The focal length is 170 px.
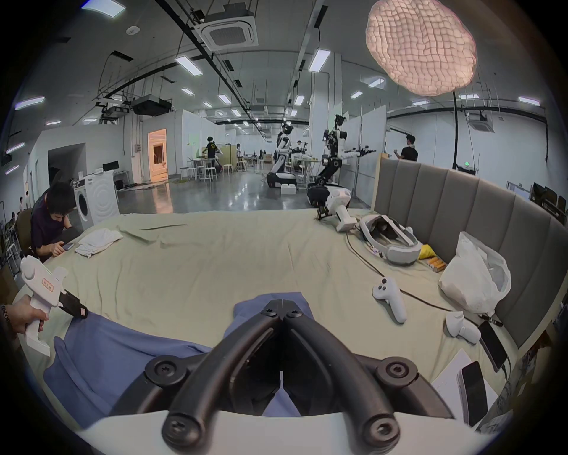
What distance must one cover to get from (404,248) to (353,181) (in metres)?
3.285

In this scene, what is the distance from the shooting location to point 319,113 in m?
4.855

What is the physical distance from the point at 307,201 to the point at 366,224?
231.0 cm

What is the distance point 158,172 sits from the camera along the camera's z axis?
557.2cm

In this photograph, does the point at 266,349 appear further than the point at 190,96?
No

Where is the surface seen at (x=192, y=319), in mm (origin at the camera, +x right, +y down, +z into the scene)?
(-192, 190, 282)

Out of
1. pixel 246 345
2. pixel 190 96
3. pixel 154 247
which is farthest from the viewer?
pixel 190 96

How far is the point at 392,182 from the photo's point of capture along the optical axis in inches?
30.86

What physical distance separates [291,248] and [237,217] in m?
0.386

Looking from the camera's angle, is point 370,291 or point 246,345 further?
point 370,291

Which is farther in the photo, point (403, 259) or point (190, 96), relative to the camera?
point (190, 96)

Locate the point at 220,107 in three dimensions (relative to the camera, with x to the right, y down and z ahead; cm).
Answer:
(-274.4, -517.8, 573.5)

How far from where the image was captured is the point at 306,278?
0.430 meters

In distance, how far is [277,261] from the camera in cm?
49.7

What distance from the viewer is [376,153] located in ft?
7.609

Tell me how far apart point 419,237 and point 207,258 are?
865 millimetres

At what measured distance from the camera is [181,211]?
94.94 inches

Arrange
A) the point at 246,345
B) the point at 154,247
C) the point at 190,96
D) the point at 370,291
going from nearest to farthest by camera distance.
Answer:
1. the point at 246,345
2. the point at 370,291
3. the point at 154,247
4. the point at 190,96

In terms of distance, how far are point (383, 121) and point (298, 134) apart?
15.385 ft

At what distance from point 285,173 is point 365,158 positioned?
189.4cm

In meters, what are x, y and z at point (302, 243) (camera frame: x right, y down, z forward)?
(0.067, 0.056, 0.606)

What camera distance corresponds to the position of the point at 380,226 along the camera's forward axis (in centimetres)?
66.3

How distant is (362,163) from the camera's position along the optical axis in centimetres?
288.3
